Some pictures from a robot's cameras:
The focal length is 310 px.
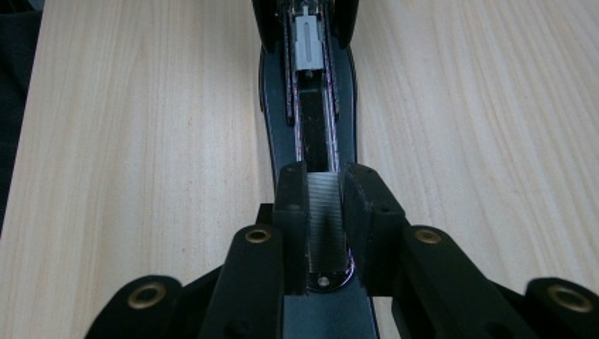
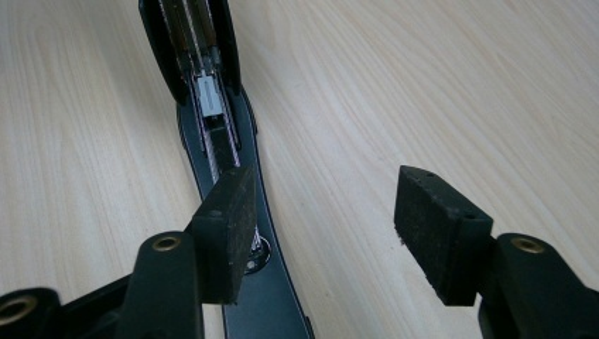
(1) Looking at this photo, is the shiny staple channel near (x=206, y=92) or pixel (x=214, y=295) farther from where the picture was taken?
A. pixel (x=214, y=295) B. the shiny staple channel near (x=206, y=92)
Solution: B
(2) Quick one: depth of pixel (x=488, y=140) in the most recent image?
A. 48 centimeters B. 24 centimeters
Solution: B
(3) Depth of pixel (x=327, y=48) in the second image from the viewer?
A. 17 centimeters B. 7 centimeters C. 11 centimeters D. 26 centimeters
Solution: D
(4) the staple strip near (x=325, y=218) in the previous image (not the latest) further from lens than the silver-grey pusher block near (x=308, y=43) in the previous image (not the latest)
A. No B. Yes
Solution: A
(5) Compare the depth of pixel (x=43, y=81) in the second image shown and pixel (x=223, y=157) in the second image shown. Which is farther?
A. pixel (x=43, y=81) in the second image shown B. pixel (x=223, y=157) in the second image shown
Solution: A
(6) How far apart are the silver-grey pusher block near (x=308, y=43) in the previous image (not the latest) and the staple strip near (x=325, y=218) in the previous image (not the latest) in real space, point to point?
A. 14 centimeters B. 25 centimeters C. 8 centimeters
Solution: C
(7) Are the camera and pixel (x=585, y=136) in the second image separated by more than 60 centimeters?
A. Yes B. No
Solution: B
